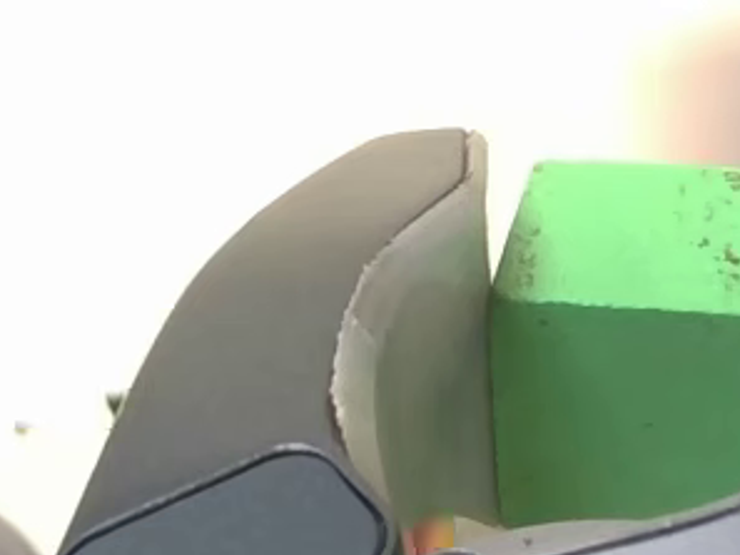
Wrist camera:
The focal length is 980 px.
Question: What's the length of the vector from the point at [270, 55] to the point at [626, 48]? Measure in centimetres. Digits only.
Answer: 10.6

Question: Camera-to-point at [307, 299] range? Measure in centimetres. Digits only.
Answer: 8.7

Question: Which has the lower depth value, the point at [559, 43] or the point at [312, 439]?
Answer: point at [312, 439]

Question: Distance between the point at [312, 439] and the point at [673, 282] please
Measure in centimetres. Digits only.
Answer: 5.2

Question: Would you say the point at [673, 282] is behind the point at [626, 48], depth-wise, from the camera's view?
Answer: nope

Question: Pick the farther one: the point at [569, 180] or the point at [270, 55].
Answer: point at [270, 55]

